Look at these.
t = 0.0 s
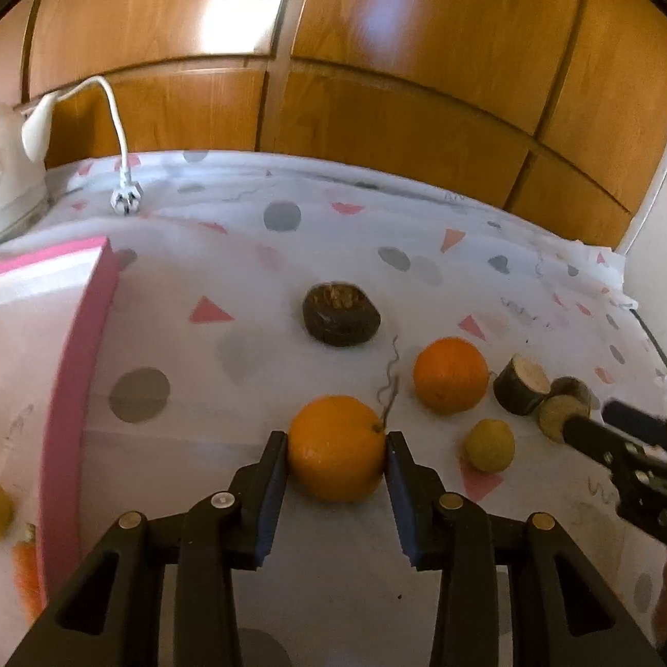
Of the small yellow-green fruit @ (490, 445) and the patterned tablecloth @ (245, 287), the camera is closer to the small yellow-green fruit.
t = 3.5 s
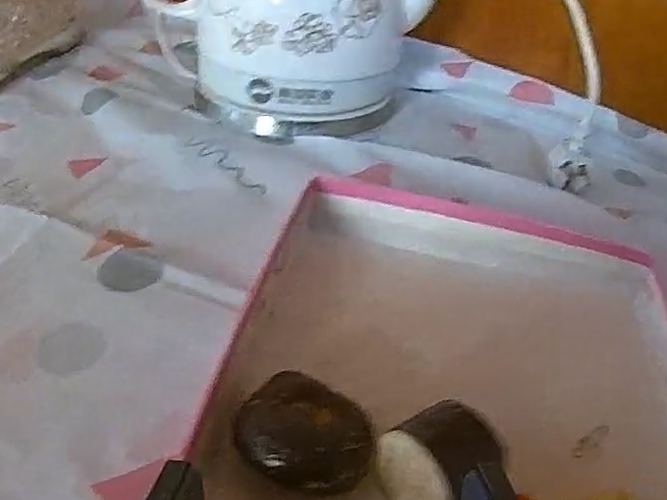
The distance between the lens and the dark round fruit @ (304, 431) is 0.185 meters.
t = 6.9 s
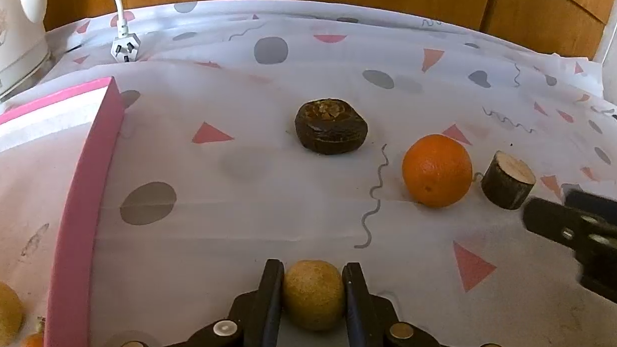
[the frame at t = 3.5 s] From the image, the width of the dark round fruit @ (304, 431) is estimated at 0.045 meters.
